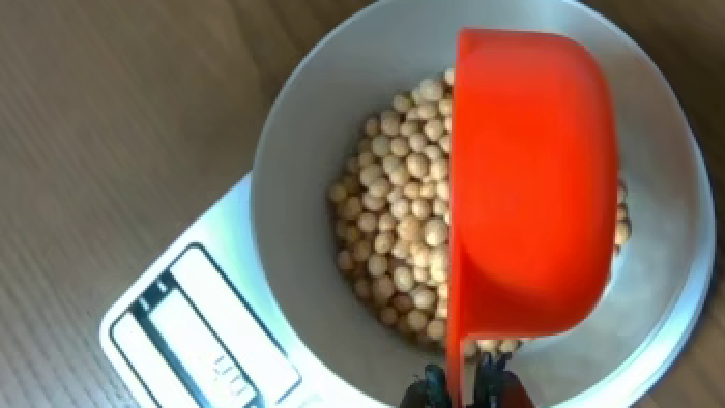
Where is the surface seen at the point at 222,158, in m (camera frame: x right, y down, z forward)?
(-0.057, -0.019, 0.290)

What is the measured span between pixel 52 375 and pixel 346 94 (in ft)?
0.614

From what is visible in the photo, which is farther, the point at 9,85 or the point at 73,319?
the point at 9,85

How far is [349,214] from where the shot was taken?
21.7cm

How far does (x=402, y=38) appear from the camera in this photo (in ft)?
0.655

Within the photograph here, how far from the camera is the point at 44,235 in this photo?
0.309m

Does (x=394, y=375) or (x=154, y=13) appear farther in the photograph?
(x=154, y=13)

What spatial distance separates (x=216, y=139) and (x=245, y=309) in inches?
3.04

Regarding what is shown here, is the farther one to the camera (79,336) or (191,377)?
(79,336)

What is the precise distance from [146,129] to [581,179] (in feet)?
0.786

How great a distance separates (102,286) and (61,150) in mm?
64

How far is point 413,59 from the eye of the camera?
0.688 feet

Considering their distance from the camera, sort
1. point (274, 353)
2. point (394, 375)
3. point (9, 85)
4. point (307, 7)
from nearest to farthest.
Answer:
point (394, 375), point (274, 353), point (307, 7), point (9, 85)

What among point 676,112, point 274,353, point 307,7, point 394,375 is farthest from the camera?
point 307,7

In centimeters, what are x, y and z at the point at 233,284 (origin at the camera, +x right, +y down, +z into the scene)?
(-4.7, 3.0, 25.8)

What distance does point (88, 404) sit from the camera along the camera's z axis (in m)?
0.294

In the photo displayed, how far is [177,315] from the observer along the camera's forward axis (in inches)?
10.50

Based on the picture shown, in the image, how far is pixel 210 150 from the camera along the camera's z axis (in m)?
0.292

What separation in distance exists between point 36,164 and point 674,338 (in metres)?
0.272

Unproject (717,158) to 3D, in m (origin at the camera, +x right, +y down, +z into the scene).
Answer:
(0.132, -0.017, 0.235)

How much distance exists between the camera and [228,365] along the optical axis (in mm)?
259

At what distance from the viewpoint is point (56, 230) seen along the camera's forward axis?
30.8 centimetres

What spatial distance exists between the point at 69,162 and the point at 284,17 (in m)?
0.114
